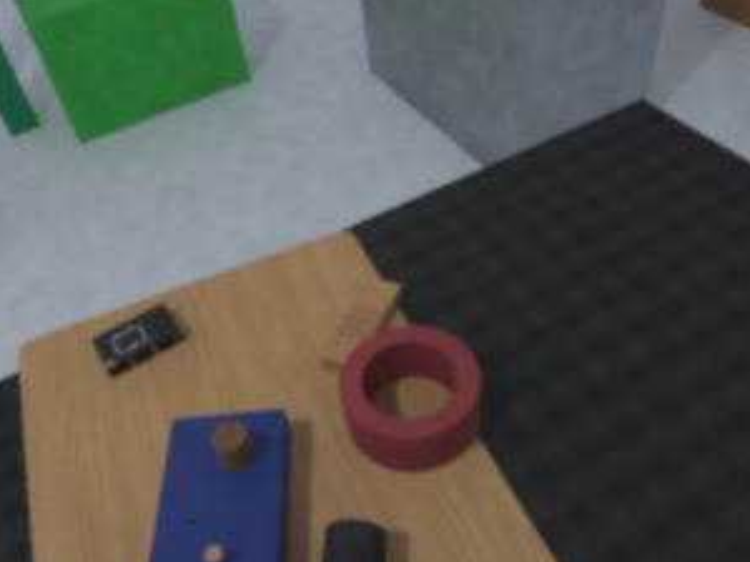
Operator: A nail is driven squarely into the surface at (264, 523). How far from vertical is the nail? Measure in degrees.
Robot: approx. 1 degree
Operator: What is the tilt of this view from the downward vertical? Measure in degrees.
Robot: approx. 45 degrees
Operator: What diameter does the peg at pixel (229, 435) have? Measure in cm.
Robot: approx. 2.7 centimeters
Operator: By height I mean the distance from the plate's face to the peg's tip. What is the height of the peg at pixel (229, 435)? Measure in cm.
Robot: approx. 2.7 centimeters
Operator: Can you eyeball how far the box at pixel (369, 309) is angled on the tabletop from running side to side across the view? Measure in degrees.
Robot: approx. 68 degrees
